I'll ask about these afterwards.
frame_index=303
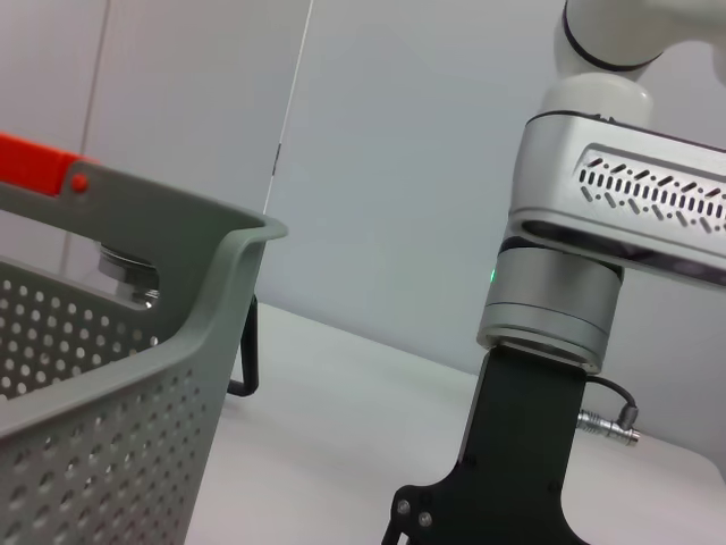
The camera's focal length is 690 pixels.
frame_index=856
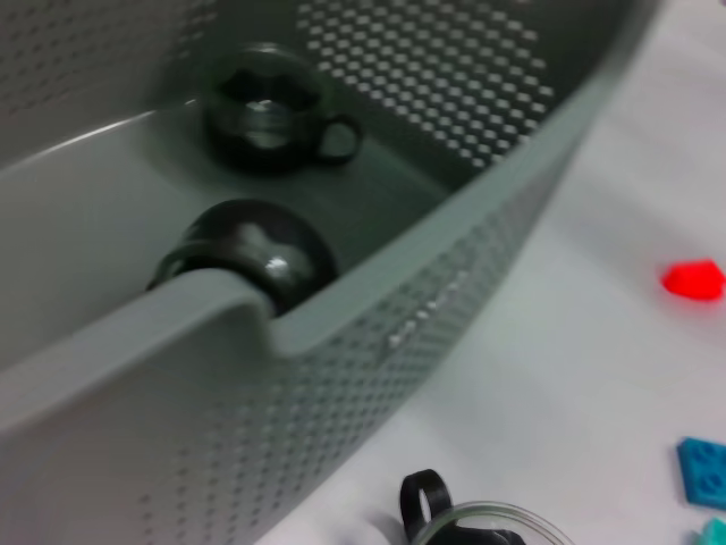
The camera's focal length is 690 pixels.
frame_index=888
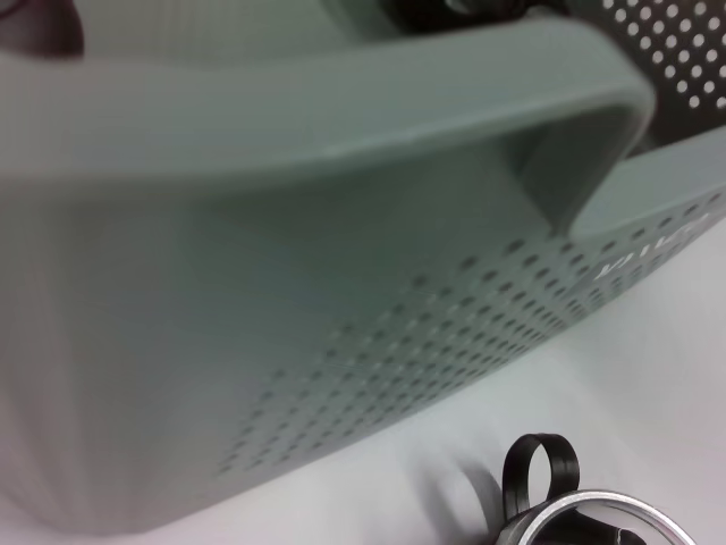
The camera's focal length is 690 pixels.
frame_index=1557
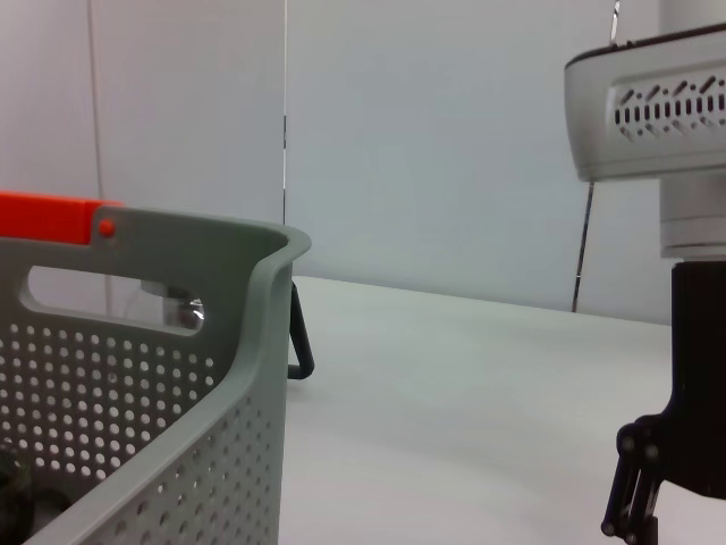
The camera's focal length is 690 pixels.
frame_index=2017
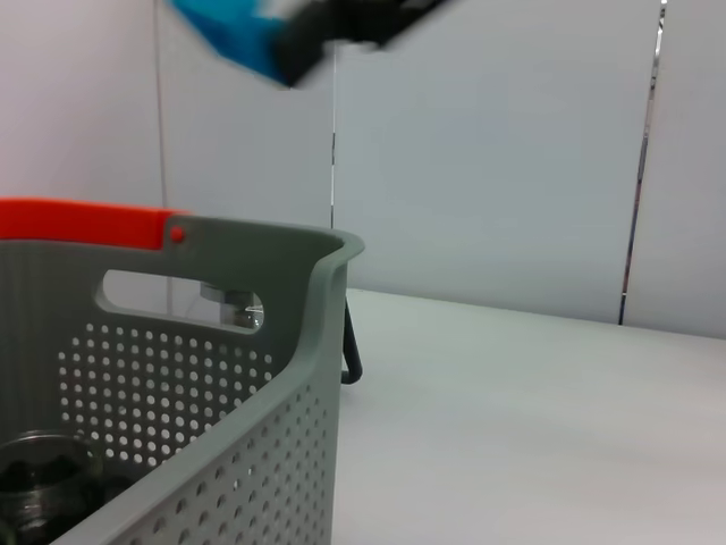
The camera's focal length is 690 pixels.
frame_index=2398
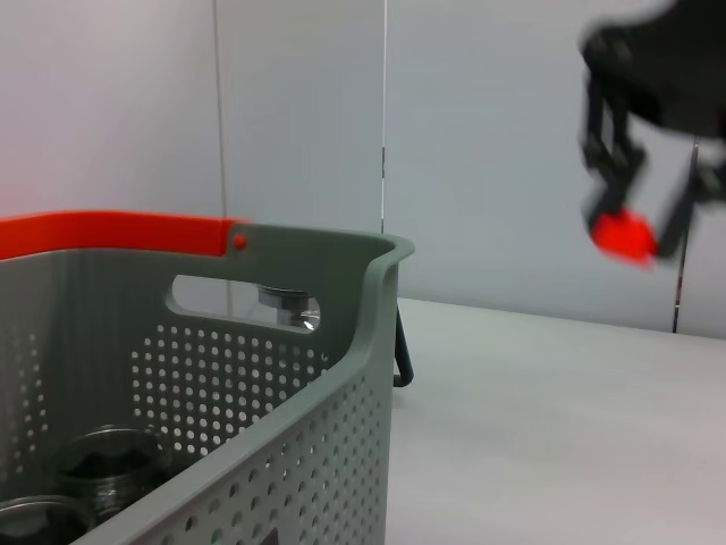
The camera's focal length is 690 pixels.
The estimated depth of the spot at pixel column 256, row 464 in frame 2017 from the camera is 24.6cm.
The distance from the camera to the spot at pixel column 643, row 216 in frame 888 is 10.8cm.
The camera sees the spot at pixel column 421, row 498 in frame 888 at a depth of 23.5cm.
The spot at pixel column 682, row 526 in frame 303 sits 56.7cm from the camera.
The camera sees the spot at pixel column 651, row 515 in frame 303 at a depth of 57.1cm.
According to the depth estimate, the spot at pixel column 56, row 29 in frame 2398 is 45.2cm from the camera.
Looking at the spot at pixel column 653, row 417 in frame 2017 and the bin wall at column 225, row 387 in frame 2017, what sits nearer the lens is the bin wall at column 225, row 387 in frame 2017.
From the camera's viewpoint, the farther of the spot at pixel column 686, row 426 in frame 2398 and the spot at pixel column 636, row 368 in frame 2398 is the spot at pixel column 636, row 368 in frame 2398.
